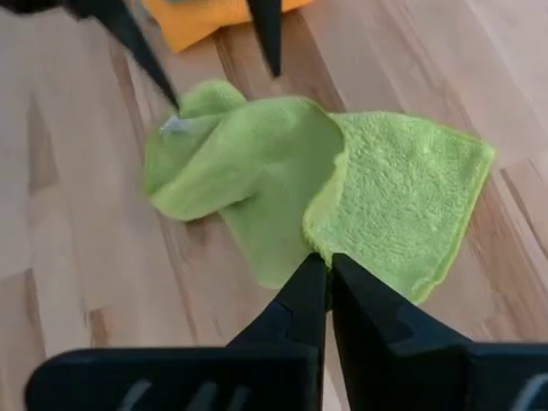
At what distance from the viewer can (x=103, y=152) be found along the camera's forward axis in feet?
1.163

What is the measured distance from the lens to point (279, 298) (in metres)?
0.076

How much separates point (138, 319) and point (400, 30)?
0.333 m

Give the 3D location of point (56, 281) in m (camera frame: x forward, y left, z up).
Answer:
(0.332, 0.189, -0.066)

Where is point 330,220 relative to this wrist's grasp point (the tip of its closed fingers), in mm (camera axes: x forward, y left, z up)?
(178, -27, 7)

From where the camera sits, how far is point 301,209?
296 millimetres

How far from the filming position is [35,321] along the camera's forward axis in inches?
12.87

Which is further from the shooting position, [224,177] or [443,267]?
[224,177]

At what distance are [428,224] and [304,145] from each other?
4.55 inches

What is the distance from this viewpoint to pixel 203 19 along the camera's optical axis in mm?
330

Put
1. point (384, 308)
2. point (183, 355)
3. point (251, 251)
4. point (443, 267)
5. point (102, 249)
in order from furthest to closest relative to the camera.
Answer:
point (102, 249)
point (251, 251)
point (443, 267)
point (384, 308)
point (183, 355)

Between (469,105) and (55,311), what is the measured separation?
1.274ft

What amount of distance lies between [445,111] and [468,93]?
0.025 m

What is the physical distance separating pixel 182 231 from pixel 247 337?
0.877ft

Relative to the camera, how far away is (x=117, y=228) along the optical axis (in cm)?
33.2

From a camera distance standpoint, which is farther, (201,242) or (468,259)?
(201,242)

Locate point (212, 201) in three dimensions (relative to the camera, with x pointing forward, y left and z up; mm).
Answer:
(305, 49, 3)

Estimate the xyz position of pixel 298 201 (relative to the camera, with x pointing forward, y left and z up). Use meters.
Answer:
(0.298, -0.020, 0.003)

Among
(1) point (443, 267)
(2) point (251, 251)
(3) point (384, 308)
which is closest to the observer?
(3) point (384, 308)

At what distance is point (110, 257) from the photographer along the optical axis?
1.073ft

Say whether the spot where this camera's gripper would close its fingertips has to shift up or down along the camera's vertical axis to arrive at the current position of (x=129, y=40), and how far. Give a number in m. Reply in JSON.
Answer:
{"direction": "up", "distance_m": 0.098}

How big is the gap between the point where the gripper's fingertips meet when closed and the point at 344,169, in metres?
0.193

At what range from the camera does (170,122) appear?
32.8 centimetres

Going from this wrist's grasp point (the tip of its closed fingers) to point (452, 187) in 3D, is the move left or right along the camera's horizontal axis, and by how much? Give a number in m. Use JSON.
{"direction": "right", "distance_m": 0.117}

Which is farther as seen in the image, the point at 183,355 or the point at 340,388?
the point at 340,388

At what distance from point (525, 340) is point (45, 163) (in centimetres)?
43.3

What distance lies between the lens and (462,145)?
27.6 cm
